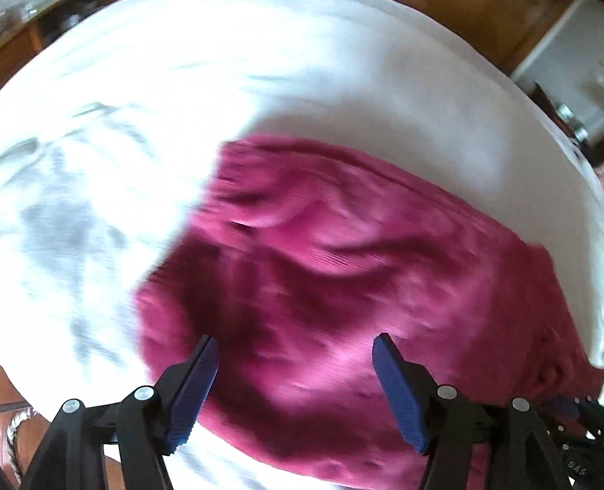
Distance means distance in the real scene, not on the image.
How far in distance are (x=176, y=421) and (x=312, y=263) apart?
15.3 centimetres

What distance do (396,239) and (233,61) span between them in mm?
289

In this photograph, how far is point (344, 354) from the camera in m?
0.184

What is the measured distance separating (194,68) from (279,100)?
12.4cm

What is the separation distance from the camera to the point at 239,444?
14.8cm

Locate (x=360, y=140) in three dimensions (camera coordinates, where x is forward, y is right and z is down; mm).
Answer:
(283, 64, -116)

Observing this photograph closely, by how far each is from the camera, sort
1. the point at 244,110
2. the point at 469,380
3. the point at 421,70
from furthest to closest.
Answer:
the point at 421,70 → the point at 244,110 → the point at 469,380

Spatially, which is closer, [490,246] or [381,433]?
[381,433]

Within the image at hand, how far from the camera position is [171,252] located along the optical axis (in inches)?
7.28

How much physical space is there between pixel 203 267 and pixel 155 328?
5.6 centimetres

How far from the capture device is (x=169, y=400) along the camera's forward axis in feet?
0.215

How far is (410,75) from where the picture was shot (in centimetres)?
32.1

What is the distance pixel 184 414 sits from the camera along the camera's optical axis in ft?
0.222

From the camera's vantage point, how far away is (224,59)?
0.923 feet

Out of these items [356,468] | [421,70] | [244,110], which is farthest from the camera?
[421,70]

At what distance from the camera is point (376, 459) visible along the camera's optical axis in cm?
15.6

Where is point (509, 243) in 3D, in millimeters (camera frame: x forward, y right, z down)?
(241, 231, -7)

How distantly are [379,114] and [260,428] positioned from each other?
13.39 inches

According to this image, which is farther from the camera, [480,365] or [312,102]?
[312,102]

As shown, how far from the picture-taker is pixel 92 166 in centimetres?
22.8

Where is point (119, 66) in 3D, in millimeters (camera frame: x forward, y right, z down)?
(253, -245, -254)

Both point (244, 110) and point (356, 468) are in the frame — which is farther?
point (244, 110)

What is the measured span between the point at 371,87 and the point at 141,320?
35.5cm
